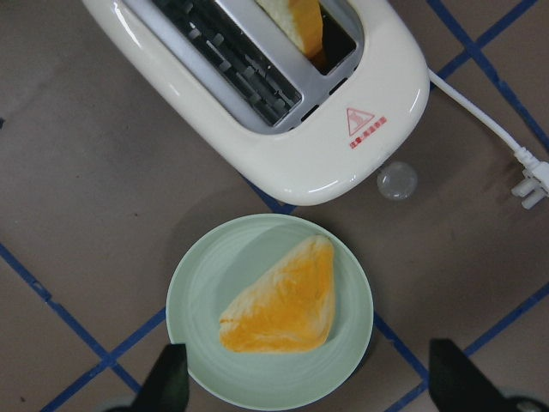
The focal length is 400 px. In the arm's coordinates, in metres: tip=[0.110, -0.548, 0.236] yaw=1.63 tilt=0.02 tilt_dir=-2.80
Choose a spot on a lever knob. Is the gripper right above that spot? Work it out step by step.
Lever knob: at (398, 181)
Where the gripper would land: (291, 252)
Error right in the picture ≈ 0.105 m
Error up in the picture ≈ 0.063 m
Picture right, in the arm's axes = (cos(yaw), sin(yaw)) = (cos(1.63), sin(1.63)) = (-0.059, 0.998)
Picture up, in the arm's axes = (-sin(yaw), cos(yaw)) = (-0.998, -0.059)
Move = error right · picture right + error up · picture up = 0.105 · (-0.059, 0.998) + 0.063 · (-0.998, -0.059) = (-0.069, 0.101) m
Target = tip + move = (0.110, -0.548) + (-0.069, 0.101) = (0.041, -0.447) m
Distance to move = √((-0.069)² + 0.101²) = 0.122 m
Lined up (within 0.02 m)? 0.122 ≥ 0.02, so no
